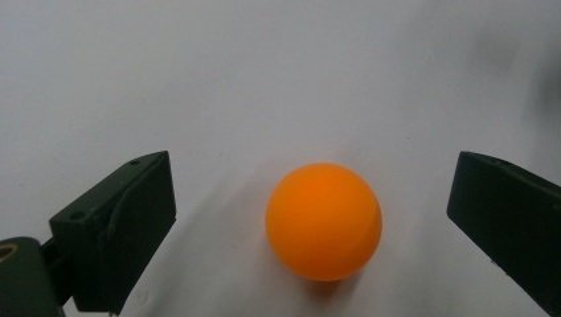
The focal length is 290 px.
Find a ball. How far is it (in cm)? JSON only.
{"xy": [324, 222], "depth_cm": 8.5}
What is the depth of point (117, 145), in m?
0.126
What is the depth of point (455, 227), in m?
0.125
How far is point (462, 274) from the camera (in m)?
0.115
